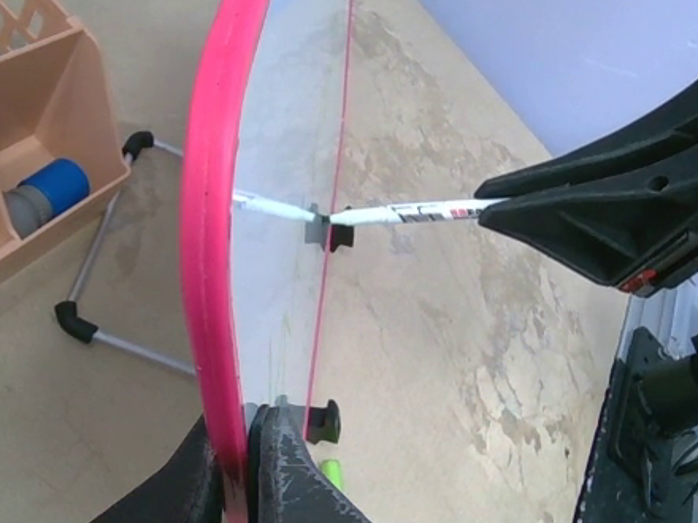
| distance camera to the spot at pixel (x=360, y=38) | 69 cm |
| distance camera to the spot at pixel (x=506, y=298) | 63 cm |
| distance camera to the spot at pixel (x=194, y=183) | 9 cm |
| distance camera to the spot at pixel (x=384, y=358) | 49 cm |
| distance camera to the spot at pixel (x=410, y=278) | 55 cm |
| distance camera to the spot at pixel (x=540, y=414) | 58 cm |
